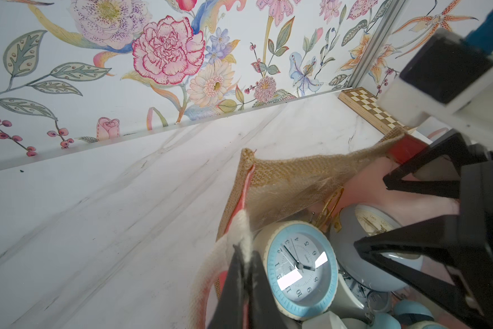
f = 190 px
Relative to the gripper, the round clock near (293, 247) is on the right.
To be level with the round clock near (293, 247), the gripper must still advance 6.9 cm.
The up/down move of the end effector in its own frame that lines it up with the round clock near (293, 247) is 7.6 cm down.
